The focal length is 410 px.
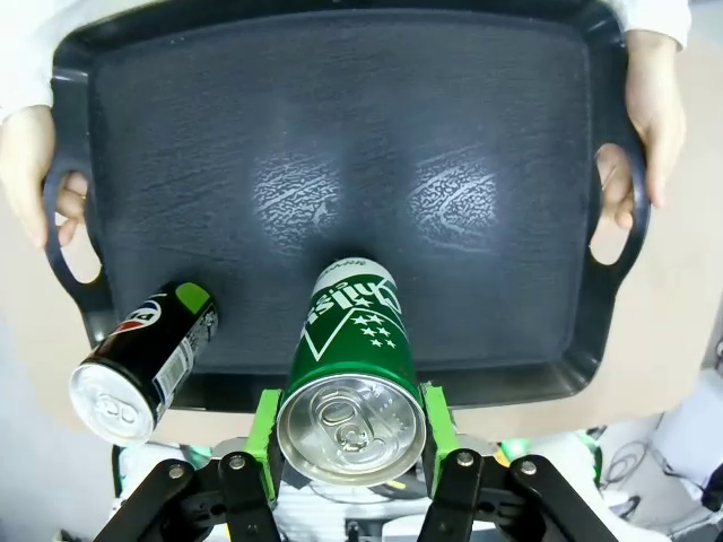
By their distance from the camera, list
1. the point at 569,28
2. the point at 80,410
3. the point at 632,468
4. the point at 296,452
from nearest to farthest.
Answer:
the point at 296,452
the point at 80,410
the point at 569,28
the point at 632,468

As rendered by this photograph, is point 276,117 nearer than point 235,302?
Yes

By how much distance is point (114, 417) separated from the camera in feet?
0.59

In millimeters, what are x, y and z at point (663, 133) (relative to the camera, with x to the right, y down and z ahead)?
(185, -92, 194)

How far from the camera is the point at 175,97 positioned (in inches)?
9.38

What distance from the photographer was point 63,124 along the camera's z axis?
22.6 centimetres

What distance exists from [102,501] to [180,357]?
262.5 cm

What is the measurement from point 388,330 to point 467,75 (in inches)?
7.23

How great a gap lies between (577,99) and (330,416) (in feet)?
0.86

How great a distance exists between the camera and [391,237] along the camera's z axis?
0.28 meters

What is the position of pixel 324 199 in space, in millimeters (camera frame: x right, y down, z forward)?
(-25, -55, 265)

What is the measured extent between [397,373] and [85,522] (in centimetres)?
319.3

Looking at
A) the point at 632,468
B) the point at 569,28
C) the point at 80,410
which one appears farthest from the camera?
the point at 632,468

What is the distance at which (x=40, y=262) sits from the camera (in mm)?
470

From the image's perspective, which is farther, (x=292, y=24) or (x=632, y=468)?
(x=632, y=468)

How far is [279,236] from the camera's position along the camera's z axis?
274 millimetres

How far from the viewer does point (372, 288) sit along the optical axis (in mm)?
186

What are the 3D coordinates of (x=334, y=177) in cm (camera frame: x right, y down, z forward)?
(-1.8, -6.8, 26.1)

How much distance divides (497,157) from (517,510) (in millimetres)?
225

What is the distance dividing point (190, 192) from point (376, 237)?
133mm

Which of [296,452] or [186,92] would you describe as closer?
[296,452]

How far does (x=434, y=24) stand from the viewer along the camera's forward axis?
0.23 meters

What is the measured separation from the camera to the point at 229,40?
0.23 meters
